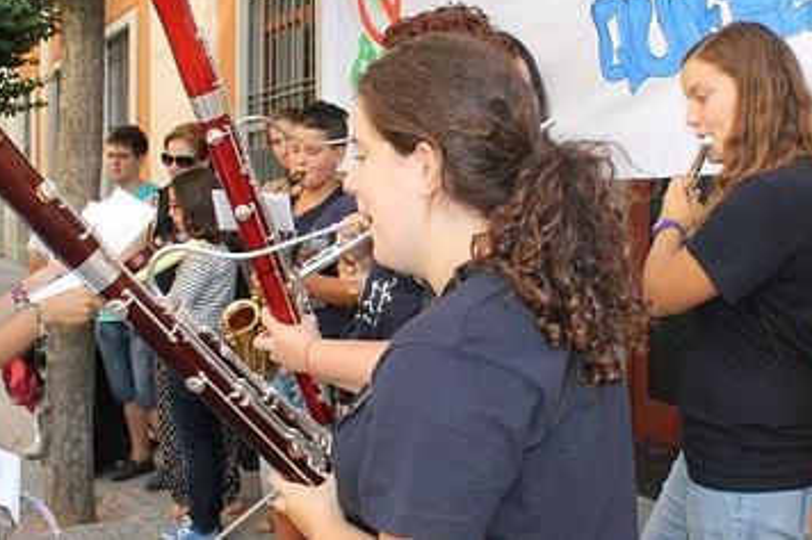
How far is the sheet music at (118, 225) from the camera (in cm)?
243.8
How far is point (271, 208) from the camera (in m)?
2.450
